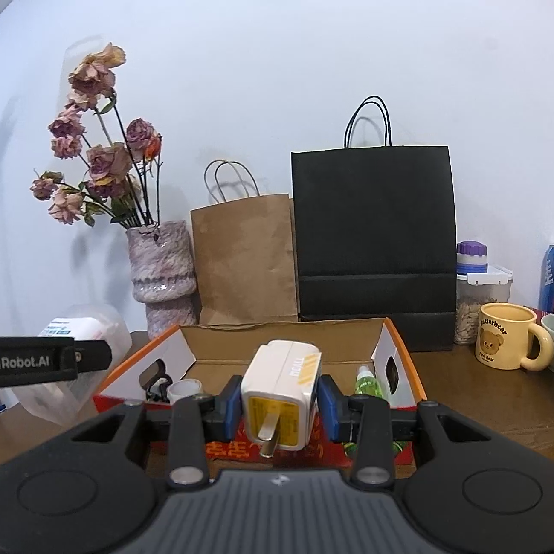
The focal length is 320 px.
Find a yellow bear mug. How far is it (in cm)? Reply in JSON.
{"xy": [502, 336], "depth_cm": 37.9}
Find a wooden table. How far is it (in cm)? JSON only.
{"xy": [494, 396], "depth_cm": 33.1}
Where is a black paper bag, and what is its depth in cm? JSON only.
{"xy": [374, 237], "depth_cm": 47.2}
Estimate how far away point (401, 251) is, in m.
0.465
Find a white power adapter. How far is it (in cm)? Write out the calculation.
Position in the image: (280, 391)
Edge pixels: (241, 388), (315, 399)
Size in pixels = sqrt((315 - 241)^2 + (399 - 388)^2) = 75 px
True size ≈ 3.1 cm
Distance from the camera = focal length * true size / size in pixels = 320 * 3.1 / 75 = 13.2 cm
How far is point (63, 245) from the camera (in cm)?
77.8
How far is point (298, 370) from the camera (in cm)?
13.8
